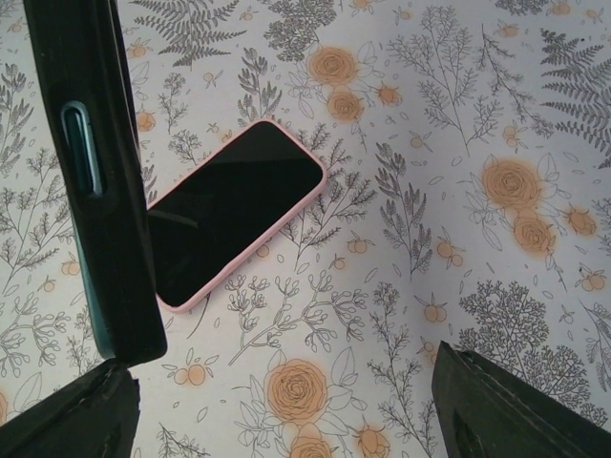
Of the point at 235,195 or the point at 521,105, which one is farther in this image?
the point at 521,105

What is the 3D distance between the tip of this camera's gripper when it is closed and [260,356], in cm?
18.1

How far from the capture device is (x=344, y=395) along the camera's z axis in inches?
10.29

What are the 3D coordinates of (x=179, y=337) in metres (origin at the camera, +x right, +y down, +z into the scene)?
(-0.085, 0.072, 0.268)

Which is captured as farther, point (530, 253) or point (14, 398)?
point (530, 253)

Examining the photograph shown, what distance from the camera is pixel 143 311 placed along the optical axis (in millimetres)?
90

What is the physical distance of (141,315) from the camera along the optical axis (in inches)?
3.56

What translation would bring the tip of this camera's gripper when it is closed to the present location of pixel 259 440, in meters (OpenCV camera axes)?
(-0.026, 0.096, 0.155)

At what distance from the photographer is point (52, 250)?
28.3 centimetres

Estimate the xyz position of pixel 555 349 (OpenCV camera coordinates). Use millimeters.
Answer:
(166, 80, 278)

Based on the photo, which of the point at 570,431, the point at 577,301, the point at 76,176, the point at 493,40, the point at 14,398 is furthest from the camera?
the point at 493,40

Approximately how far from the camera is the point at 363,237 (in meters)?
0.299

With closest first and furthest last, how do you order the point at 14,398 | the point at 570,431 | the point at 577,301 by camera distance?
the point at 570,431 < the point at 14,398 < the point at 577,301

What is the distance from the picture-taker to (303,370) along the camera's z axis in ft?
0.870

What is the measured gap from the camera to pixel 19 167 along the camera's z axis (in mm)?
304

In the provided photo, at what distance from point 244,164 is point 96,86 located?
22.1 cm

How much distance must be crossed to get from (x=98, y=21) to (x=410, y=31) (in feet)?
1.128

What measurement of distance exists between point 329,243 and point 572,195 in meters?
0.190

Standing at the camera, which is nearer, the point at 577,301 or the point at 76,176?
the point at 76,176

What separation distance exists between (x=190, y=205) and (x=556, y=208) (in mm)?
270

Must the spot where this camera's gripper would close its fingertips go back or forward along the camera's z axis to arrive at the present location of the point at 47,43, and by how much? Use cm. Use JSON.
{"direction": "back", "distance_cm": 1.9}

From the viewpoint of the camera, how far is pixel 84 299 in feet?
0.896

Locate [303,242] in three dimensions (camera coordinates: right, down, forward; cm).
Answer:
(-0.2, 1.0, 29.5)

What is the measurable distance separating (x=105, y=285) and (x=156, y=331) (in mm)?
15

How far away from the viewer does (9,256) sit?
0.280 metres

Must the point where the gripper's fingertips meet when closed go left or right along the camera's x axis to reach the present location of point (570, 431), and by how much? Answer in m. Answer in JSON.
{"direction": "right", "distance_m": 0.041}

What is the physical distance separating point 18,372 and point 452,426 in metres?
0.277
